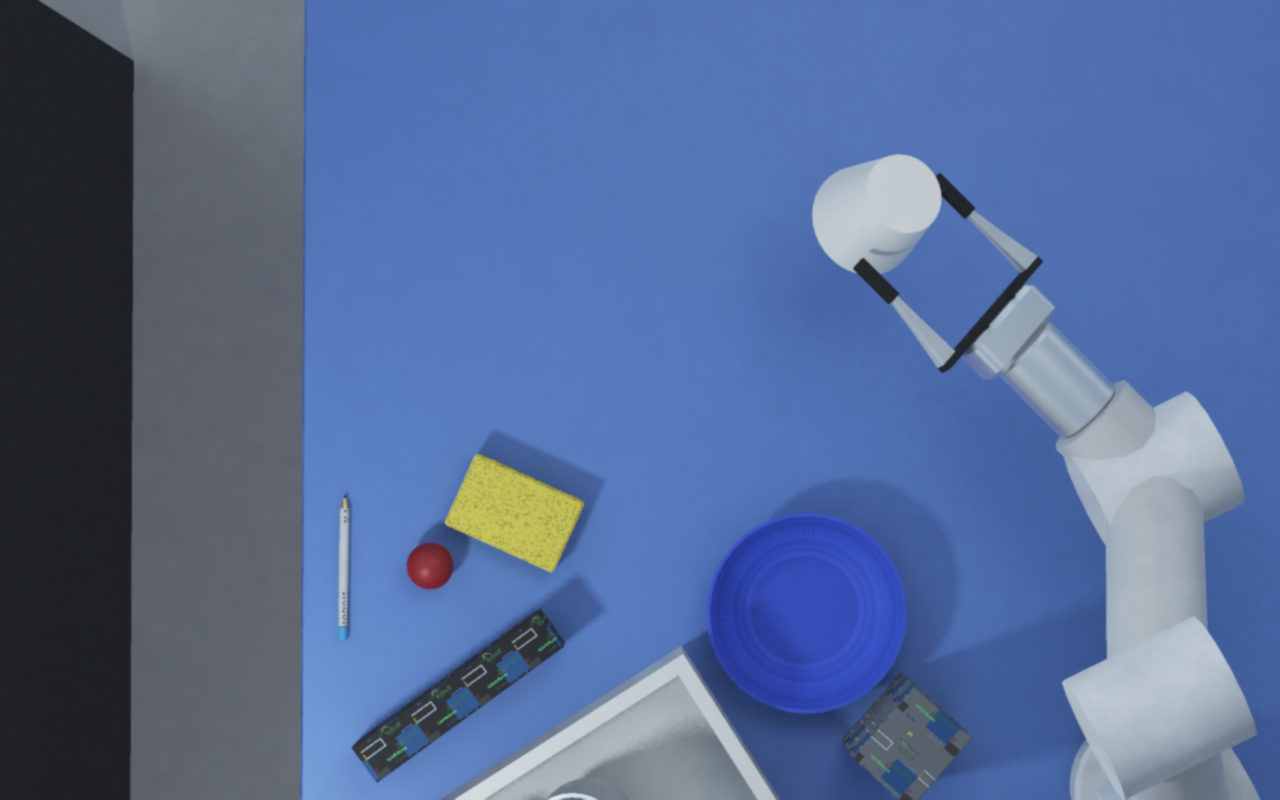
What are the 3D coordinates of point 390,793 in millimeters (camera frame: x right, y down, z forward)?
(-211, 334, 2393)

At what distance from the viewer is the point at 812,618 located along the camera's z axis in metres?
2.39

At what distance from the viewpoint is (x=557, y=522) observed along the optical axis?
2.37m

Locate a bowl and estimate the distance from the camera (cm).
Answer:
[806,613], 238.8 cm

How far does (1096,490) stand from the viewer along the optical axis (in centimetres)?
214.4

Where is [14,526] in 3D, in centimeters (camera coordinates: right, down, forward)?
(-59.5, 12.0, 268.6)

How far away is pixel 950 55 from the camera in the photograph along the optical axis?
7.837 feet

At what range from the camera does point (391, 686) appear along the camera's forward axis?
2.39 metres

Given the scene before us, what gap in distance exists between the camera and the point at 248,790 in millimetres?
3309

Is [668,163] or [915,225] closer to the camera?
[915,225]

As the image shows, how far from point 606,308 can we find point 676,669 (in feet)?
1.03

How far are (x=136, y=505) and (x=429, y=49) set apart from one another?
1.09 meters

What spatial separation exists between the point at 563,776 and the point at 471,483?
26.1 centimetres

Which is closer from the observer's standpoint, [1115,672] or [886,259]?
[1115,672]

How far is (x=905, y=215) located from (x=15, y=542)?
1014 mm

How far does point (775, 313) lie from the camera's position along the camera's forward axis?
2.39m

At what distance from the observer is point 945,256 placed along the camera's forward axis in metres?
2.39

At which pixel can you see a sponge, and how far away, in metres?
[514, 512], 2.365 metres

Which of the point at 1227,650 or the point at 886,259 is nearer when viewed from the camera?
the point at 886,259
